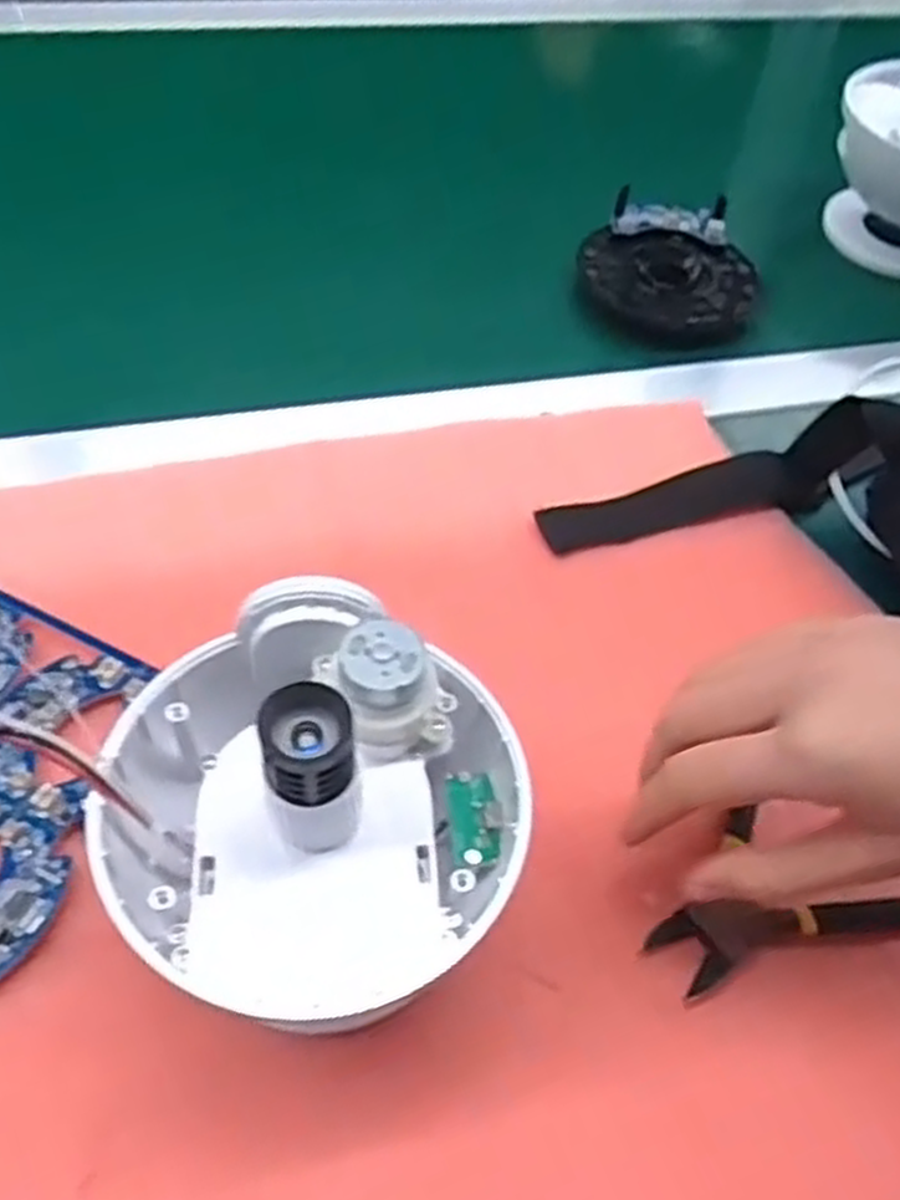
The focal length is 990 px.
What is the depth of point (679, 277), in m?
0.545
